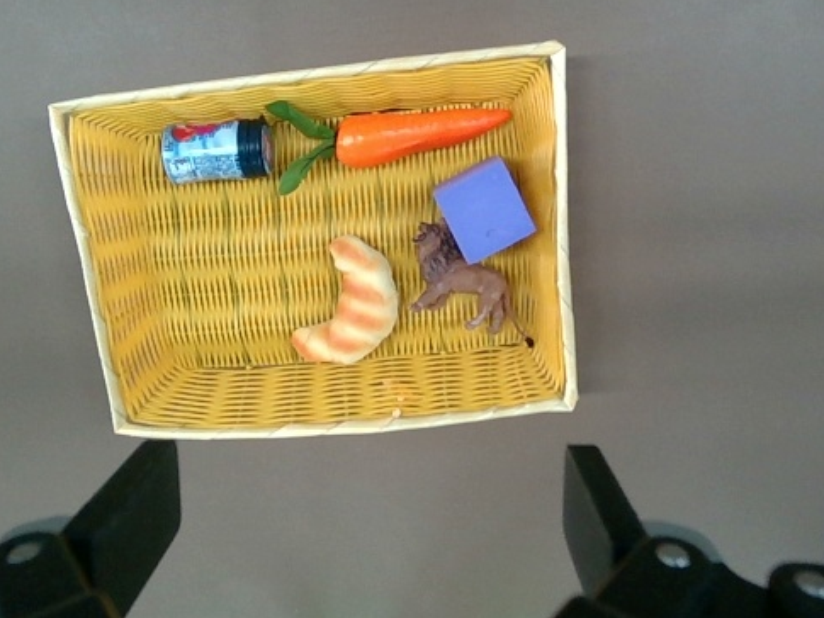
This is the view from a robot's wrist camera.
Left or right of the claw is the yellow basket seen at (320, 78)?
Left.
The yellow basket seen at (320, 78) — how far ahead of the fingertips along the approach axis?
34 cm.
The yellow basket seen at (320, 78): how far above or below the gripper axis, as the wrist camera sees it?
13 cm up.
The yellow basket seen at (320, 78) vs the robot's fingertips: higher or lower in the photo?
Higher.
